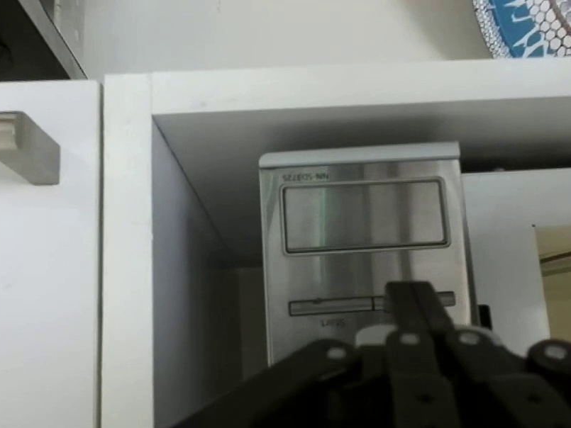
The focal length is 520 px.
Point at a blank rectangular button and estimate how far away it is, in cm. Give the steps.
Pixel: (315, 307)
Edges: (289, 308), (372, 304)
Span in pixels = √((372 − 289)² + (308 − 304)²) = 83 px
Physical span ≈ 3.3 cm
Distance from the camera = focal length × physical span ÷ span in pixels = 520 × 3.3 ÷ 83 = 20.7 cm
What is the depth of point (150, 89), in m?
0.212
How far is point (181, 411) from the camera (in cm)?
23.8
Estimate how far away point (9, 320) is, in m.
0.194
